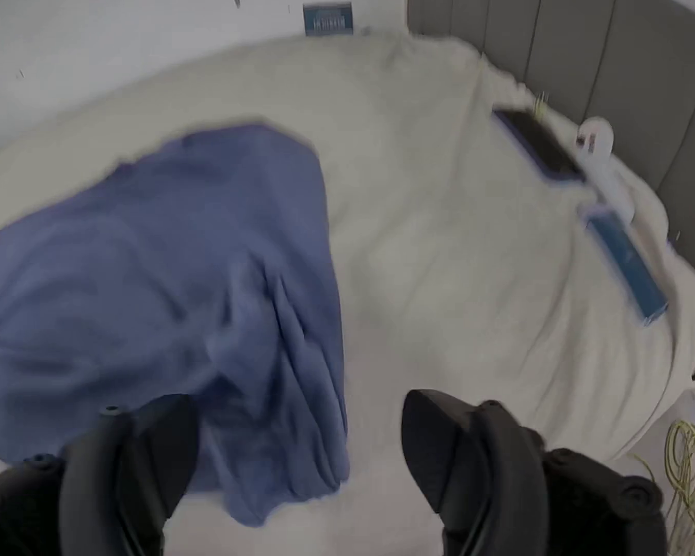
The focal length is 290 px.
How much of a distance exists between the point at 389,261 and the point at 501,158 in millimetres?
228

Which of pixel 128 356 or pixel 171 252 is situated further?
pixel 171 252

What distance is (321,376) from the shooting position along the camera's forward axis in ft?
0.562

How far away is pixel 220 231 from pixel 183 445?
7.99 inches

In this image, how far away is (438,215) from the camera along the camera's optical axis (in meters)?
0.265

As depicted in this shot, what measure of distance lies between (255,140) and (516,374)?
1.086ft

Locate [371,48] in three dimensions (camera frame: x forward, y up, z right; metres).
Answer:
(0.576, 0.559, 0.081)

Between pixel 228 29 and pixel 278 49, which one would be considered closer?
pixel 278 49

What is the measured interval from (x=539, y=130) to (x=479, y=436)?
46.6 centimetres

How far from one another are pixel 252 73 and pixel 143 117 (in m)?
0.244

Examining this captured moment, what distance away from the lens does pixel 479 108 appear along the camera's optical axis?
1.262ft

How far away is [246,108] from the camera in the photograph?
1.265 ft

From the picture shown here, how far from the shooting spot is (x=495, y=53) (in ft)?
1.492

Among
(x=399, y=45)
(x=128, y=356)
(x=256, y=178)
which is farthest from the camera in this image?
(x=399, y=45)

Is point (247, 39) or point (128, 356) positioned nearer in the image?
point (128, 356)

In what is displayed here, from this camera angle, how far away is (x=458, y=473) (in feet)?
0.234

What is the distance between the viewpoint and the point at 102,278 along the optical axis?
8.32 inches

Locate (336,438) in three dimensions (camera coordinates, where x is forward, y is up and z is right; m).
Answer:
(0.156, -0.094, -0.004)

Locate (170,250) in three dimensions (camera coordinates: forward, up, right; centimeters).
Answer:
(24.0, 2.5, -16.6)

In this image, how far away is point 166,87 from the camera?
503mm

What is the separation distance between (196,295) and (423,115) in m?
0.364

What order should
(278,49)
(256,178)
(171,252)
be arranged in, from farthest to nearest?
(278,49), (256,178), (171,252)

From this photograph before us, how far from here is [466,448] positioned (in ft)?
0.234
